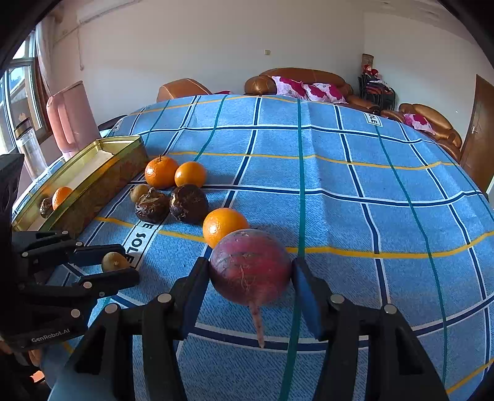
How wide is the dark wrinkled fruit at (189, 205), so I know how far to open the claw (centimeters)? approximately 3.7 cm
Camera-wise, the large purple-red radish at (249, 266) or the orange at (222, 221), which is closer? the large purple-red radish
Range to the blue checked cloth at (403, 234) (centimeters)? approximately 15.4 cm
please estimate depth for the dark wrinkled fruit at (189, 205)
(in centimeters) approximately 17.0 cm
